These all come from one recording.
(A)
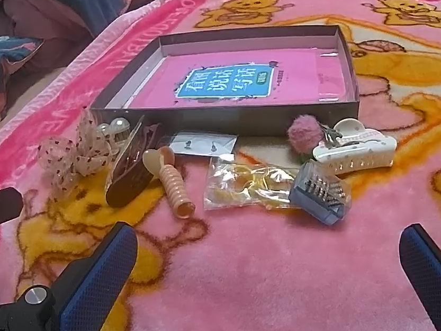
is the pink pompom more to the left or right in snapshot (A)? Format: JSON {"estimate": "right"}
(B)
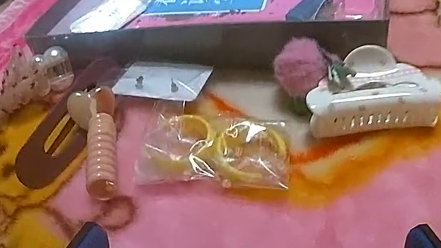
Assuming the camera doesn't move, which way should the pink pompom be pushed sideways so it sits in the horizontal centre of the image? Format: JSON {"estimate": "left"}
